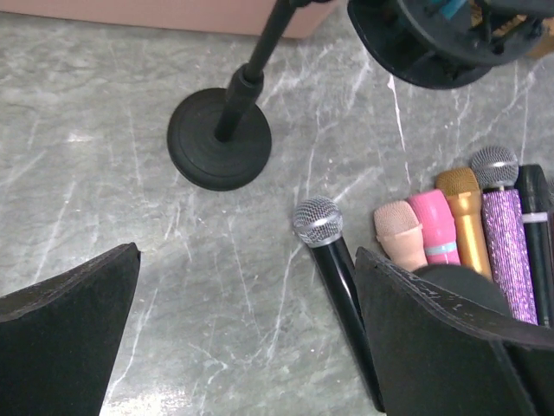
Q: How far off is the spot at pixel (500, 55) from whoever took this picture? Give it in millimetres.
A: approx. 156mm
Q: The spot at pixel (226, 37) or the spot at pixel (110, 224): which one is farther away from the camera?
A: the spot at pixel (226, 37)
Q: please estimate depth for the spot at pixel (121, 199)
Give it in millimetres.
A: approx. 361mm
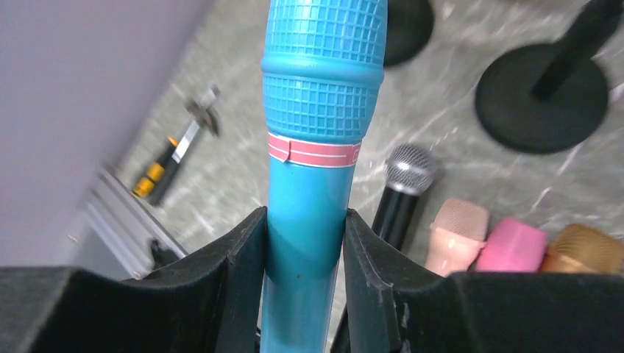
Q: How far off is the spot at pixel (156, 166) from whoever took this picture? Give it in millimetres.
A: approx. 462mm
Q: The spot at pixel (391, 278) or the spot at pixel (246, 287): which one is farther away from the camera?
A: the spot at pixel (246, 287)
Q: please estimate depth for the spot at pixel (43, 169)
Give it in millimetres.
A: approx. 460mm
